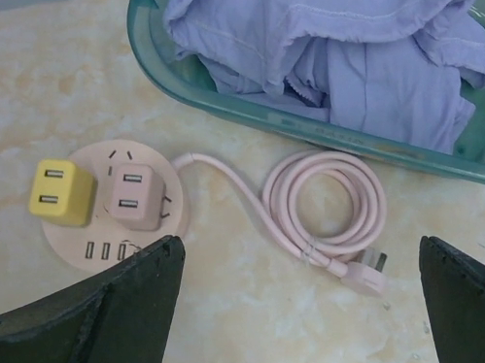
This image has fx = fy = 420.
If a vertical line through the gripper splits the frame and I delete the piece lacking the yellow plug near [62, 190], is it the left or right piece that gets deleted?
right
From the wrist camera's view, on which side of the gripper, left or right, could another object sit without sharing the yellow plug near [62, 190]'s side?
right
